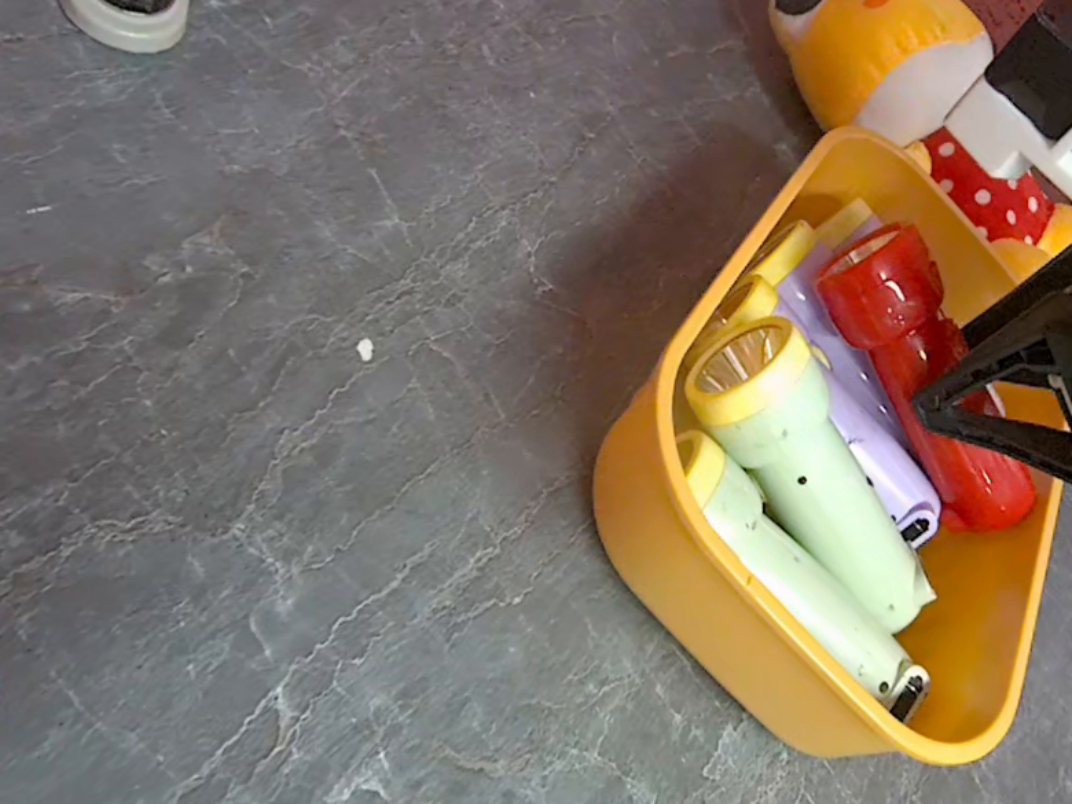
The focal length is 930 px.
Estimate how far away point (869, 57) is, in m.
0.476
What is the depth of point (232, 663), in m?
0.245
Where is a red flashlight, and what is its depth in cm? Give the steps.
Position in the image: (883, 285)
Edge pixels: (858, 242), (1002, 530)
Span in the image = sqrt((1002 - 858)**2 + (530 - 242)**2) = 322 px
Real span ~ 12.4 cm
Depth = focal length * real span / span in the image = 930 * 12.4 / 322 = 35.8 cm
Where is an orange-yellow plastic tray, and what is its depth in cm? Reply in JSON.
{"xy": [682, 571], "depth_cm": 28.5}
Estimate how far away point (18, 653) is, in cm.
22.0
